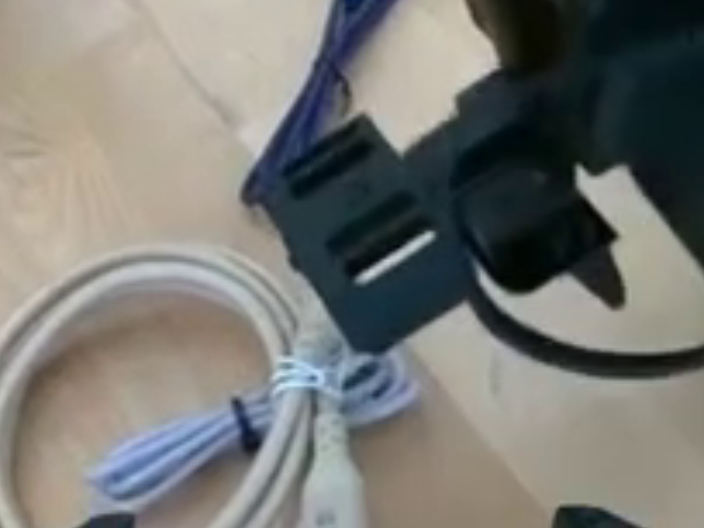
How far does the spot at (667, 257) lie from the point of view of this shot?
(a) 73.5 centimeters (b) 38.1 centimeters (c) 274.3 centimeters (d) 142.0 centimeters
b
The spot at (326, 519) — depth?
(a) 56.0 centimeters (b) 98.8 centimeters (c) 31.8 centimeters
c
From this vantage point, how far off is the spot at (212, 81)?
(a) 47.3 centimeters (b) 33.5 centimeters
a
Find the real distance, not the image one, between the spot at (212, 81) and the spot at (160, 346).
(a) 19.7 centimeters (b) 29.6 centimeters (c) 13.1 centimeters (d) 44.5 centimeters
c
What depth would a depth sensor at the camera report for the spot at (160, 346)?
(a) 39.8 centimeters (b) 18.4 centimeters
a
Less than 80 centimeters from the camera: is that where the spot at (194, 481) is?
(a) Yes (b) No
a
